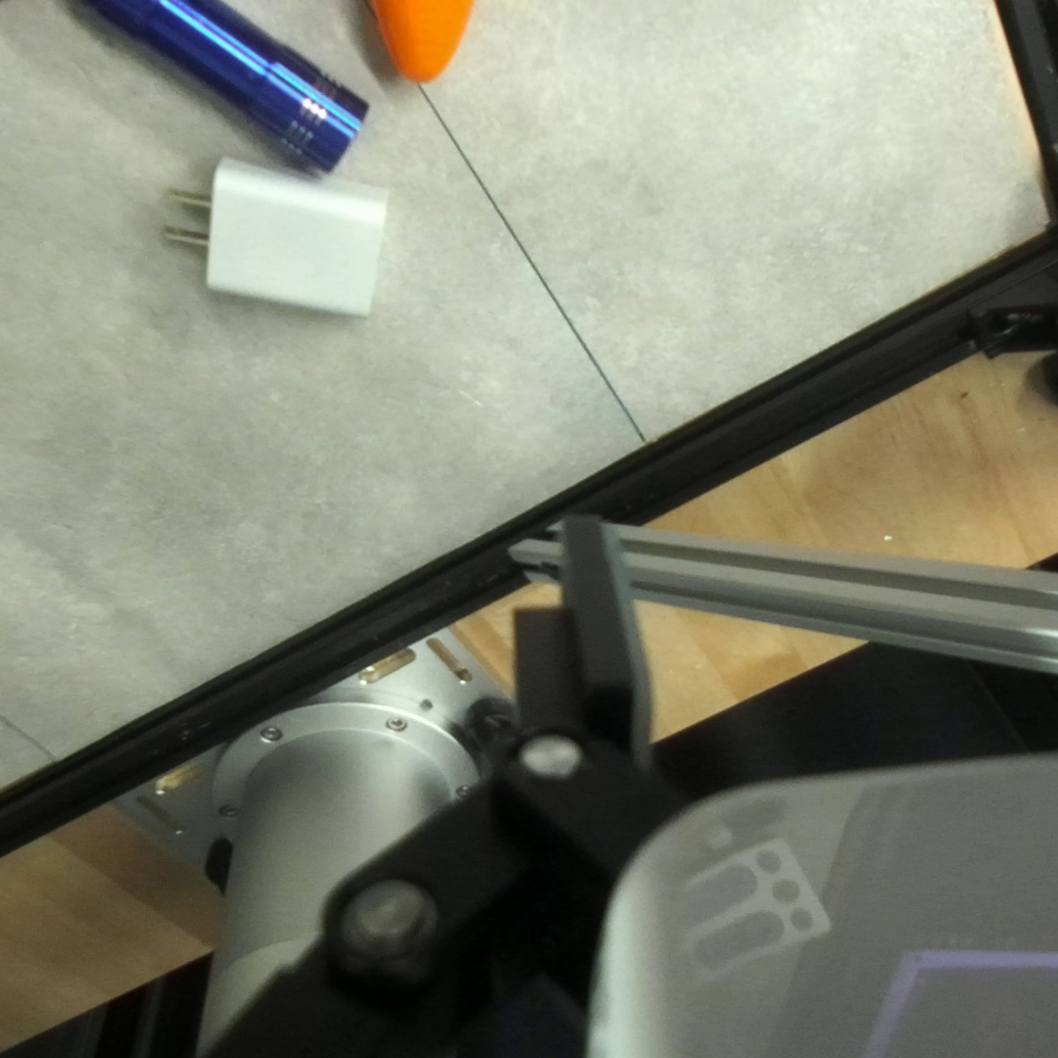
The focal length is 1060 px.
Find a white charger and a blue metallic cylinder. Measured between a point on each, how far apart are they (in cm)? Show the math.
White charger: at (290, 240), depth ≈ 32.5 cm
Blue metallic cylinder: at (283, 116), depth ≈ 30.9 cm
Gap in the image plane ≈ 3.2 cm
Depth gap = 32.5 − 30.9 = 1.6 cm
Total distance = √(gap in the image plane² + depth gap²) = √(3.2² + 1.6²) = 3.6 cm
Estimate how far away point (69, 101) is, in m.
0.321
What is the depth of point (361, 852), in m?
0.417
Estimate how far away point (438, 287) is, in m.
0.363
